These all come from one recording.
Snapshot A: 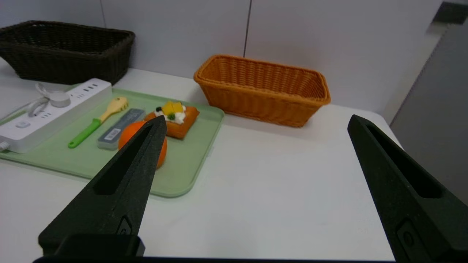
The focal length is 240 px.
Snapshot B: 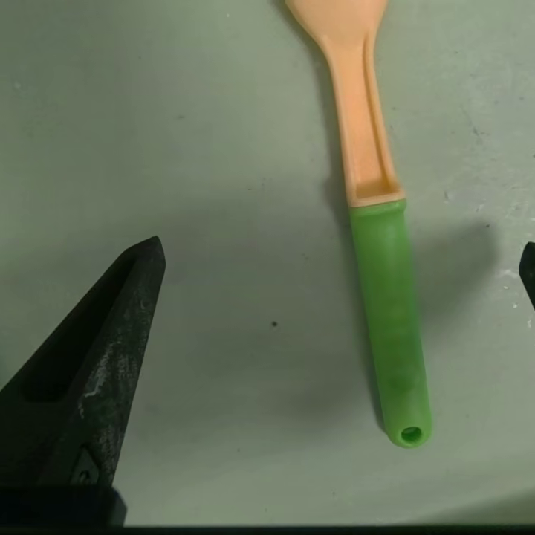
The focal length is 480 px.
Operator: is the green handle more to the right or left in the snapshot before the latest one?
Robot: Left
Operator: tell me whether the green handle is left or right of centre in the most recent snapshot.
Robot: Right
